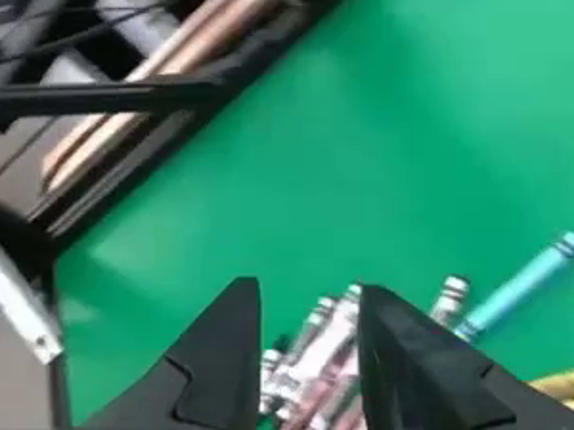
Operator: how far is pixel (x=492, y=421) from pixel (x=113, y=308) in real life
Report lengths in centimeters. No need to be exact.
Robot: About 46 centimeters.
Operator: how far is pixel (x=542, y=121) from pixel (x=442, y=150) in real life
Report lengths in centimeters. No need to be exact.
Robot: About 6 centimeters.
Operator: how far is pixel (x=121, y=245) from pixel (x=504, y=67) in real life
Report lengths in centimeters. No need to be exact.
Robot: About 33 centimeters.
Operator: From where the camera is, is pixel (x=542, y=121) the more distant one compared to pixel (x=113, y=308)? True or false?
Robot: False.
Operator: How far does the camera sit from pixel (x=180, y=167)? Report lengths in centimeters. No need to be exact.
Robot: About 54 centimeters.
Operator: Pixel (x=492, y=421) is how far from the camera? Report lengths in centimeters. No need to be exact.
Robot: About 6 centimeters.
